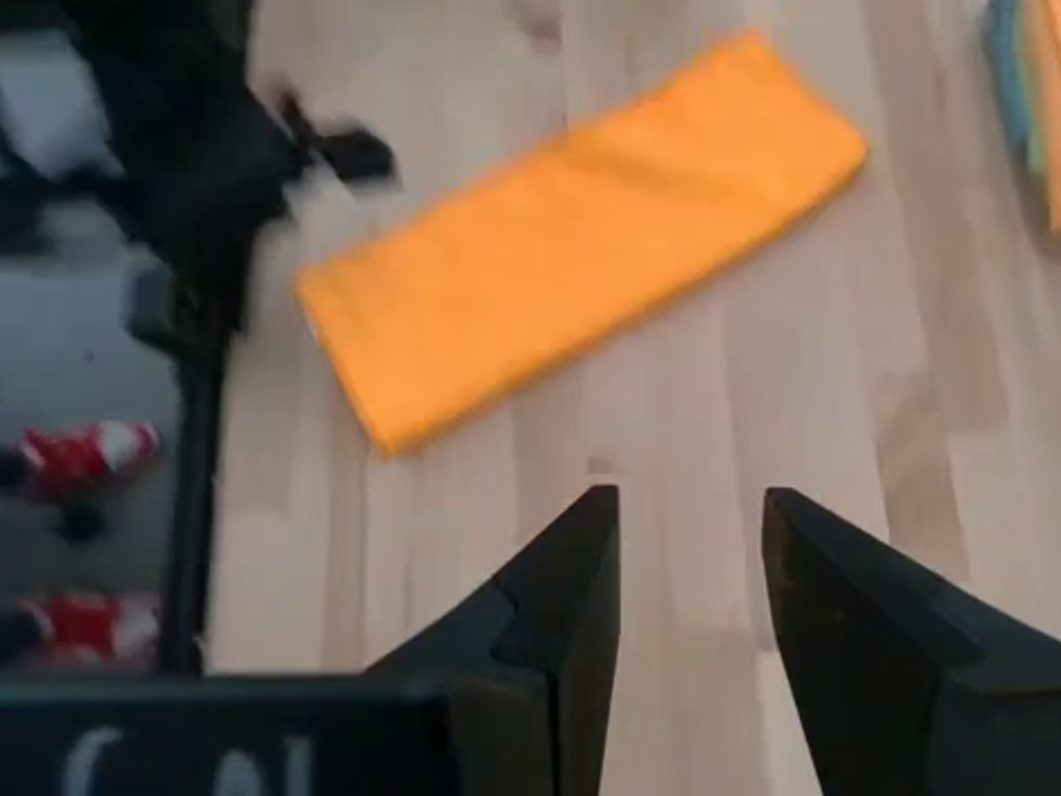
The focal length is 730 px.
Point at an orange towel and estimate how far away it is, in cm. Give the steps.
Location: (597, 226)
Edges: (338, 368), (824, 107)
Apparent size = √((824 − 338)² + (368 − 107)²) = 552 px
Physical size ≈ 38.5 cm
Depth = focal length × physical size / apparent size = 730 × 38.5 / 552 = 50.9 cm
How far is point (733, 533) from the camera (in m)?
0.46
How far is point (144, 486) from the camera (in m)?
1.29
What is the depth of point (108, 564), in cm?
125.9
